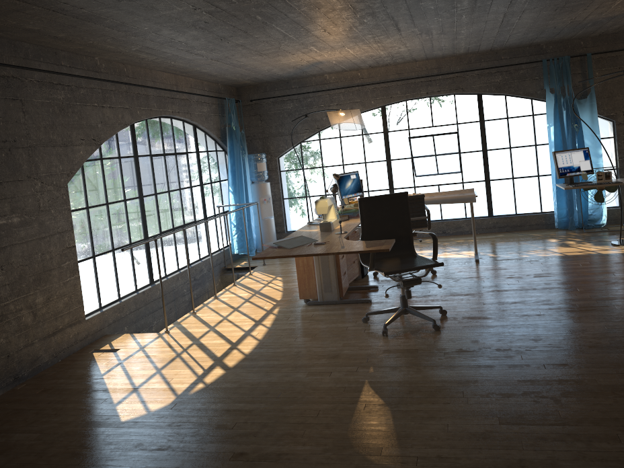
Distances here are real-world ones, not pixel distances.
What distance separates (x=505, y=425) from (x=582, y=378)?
0.73m

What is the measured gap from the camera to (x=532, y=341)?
408cm

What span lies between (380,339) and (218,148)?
25511 mm

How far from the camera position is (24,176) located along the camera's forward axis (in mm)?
4453

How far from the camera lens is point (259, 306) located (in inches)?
227

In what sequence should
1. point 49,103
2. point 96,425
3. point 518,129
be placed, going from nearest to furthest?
1. point 96,425
2. point 49,103
3. point 518,129

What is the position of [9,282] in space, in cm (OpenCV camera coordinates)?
(-217, 35, 427)

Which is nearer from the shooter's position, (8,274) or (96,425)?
(96,425)

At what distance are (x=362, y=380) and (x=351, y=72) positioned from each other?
579 cm

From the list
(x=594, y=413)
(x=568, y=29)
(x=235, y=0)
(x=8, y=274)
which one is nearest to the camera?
(x=594, y=413)

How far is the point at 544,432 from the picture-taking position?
2892 millimetres

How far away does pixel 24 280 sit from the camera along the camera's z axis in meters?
4.42

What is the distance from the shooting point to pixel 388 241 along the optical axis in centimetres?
424

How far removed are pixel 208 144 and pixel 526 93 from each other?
2219cm

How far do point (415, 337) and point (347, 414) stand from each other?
127 centimetres

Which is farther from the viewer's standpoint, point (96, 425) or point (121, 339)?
point (121, 339)

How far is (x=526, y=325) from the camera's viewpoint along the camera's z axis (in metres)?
4.40

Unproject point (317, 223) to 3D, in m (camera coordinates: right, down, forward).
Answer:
(0.05, -0.10, 5.60)

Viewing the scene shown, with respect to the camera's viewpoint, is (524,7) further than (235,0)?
Yes

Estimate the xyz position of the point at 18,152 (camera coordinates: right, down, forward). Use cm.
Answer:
(-221, -61, 440)

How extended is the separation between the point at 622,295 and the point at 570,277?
738mm

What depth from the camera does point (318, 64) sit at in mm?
7432

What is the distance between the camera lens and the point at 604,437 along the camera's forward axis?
2791 mm
